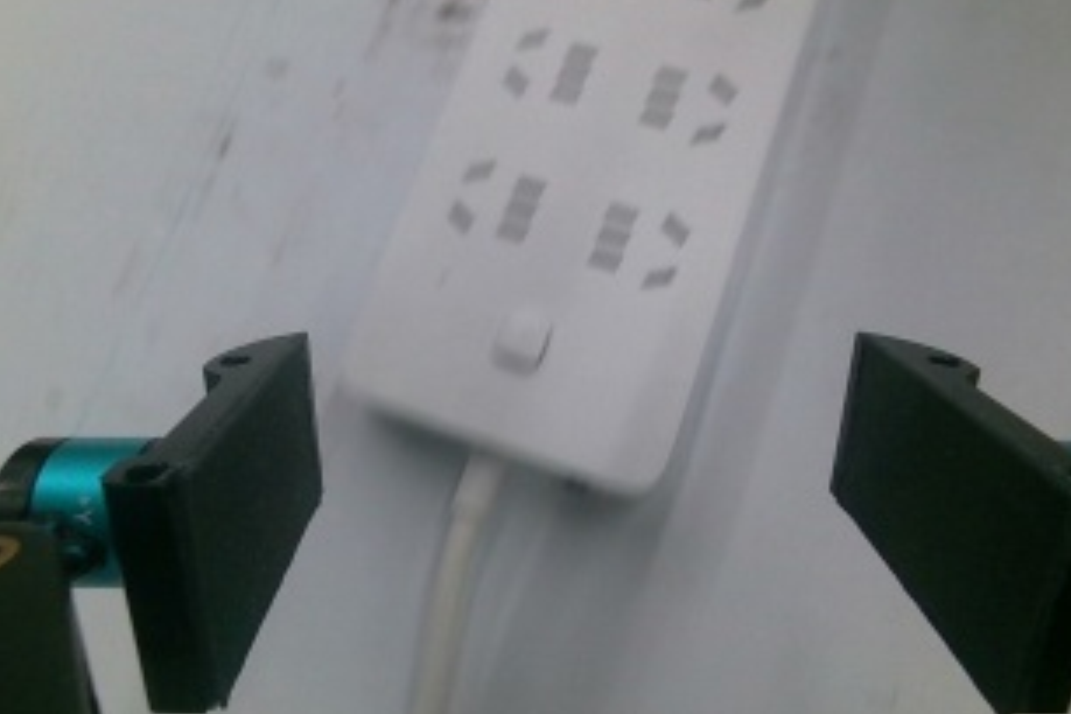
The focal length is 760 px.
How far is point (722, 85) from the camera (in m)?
0.200
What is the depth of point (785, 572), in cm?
19.9
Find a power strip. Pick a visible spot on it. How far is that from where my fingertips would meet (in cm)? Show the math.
Where the fingertips would meet: pixel (576, 425), depth: about 11.4 cm
Power strip: pixel (593, 218), depth: about 19.5 cm
Forward = object depth - fingertip depth = 19.5 - 11.4 = 8.1 cm
Right of the fingertips: about 1.1 cm
Down from the fingertips: about -4.7 cm
Straight-line distance = sqrt(forward^2 + right^2 + down^2) = sqrt(8.1^2 + 1.1^2 + (-4.7)^2) = 9.4 cm
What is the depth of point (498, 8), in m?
0.212
